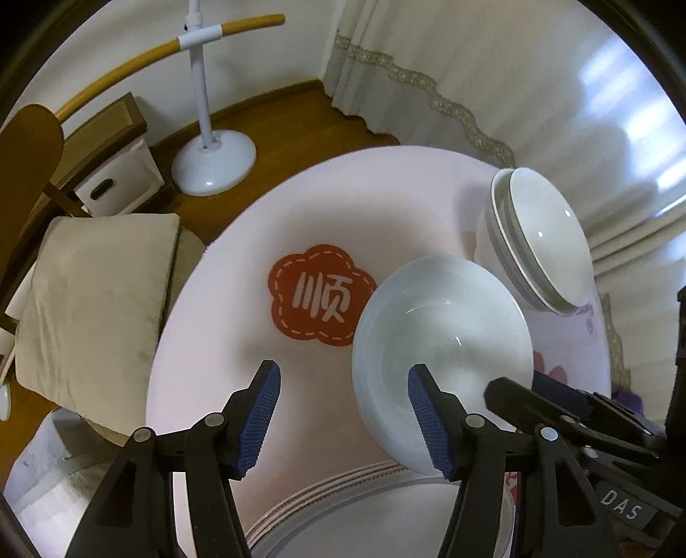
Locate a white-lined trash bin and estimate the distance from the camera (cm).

not in view

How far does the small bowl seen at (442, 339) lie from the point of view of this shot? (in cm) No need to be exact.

16

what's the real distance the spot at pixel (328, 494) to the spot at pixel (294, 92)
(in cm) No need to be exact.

158

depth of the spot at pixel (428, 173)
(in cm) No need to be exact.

25

